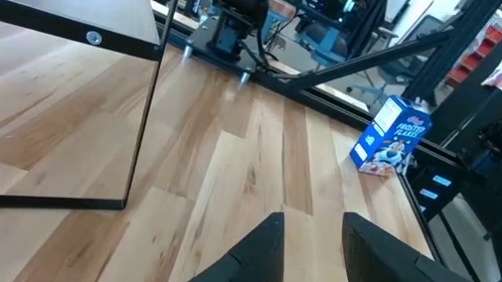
What vertical jog, in the gripper frame, puts the fingertips in line with the black frame bar at (49, 29)? Tell me briefly. Target offset 0.069 m up.
Is the black frame bar at (49, 29) left or right of the gripper, and by how much? Tell me briefly. Approximately 0.134 m left.
What's the sideways correction so the jaws line up with the box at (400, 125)? Tell me briefly. 0.153 m right.
Quick check: fingertips to the black frame bar at (49, 29), along the approach axis, how far? Tell me briefly. Looks like 0.082 m.
